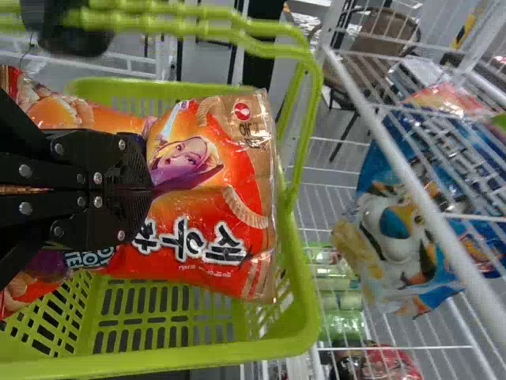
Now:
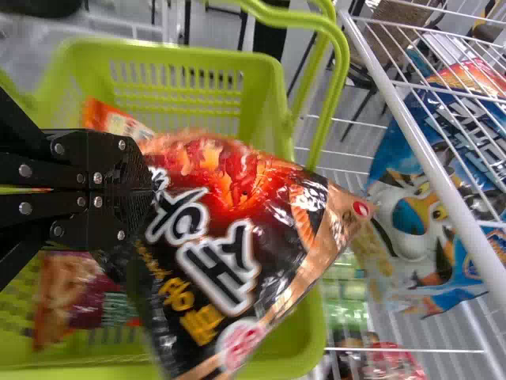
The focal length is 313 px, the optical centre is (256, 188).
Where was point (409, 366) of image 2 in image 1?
[406, 366]
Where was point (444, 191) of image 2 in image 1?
[414, 191]
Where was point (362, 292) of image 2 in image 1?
[358, 302]
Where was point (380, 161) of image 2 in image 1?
[366, 175]
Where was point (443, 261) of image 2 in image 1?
[427, 261]
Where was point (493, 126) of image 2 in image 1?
[460, 140]
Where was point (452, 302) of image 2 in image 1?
[438, 299]
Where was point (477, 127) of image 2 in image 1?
[446, 141]
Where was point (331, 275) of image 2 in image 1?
[327, 286]
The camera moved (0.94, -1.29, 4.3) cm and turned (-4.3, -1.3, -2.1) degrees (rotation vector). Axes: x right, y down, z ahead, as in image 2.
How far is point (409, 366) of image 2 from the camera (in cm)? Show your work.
Match in image 1: (406, 366)
Lens distortion: small
Corrected for the turn = (406, 366) rotated by (4.3, 1.3, 2.1) degrees = (403, 343)
Disparity in y = 343 − 366 = -23 px
Pixels from centre = 343 − 188 = 155 px
Depth = (focal length × move down − pixels from centre × move ahead) / disparity = (313 × (-1.29) − 155 × 4.3) / (-23) = (-403.77 − 666.5) / (-23) = -1070.27 / (-23) = 46.5 cm
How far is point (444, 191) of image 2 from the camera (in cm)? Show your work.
Match in image 1: (414, 191)
Lens distortion: small
Corrected for the turn = (414, 191) rotated by (4.3, 1.3, 2.1) degrees = (423, 173)
Disparity in x = 423 − 444 = -21 px
Pixels from centre = 423 − 256 = 167 px
Depth = (focal length × move right − pixels from centre × move ahead) / disparity = (313 × 0.94 − 167 × 4.3) / (-21) = (294.22 − 718.1) / (-21) = -423.88 / (-21) = 20.2 cm
